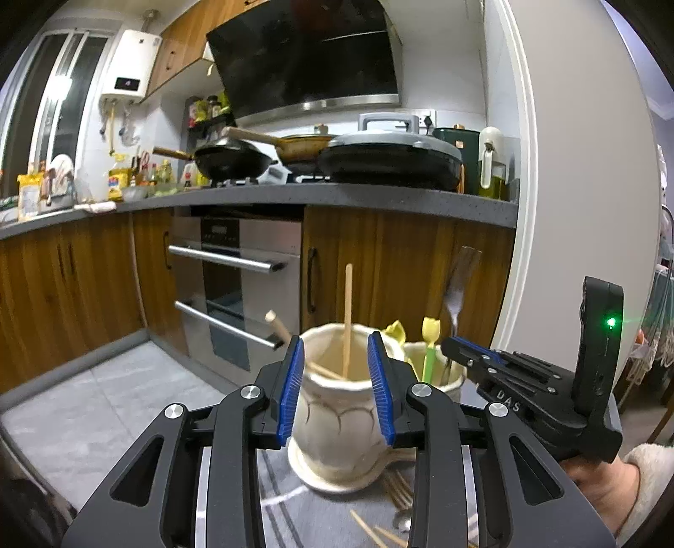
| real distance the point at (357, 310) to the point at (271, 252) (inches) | 10.0 |
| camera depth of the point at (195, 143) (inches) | 54.2 |
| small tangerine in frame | False. |
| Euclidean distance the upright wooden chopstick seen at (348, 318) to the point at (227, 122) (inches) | 60.2 |
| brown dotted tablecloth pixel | No brown dotted tablecloth in this image. |
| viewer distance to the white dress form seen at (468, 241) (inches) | Not in view. |
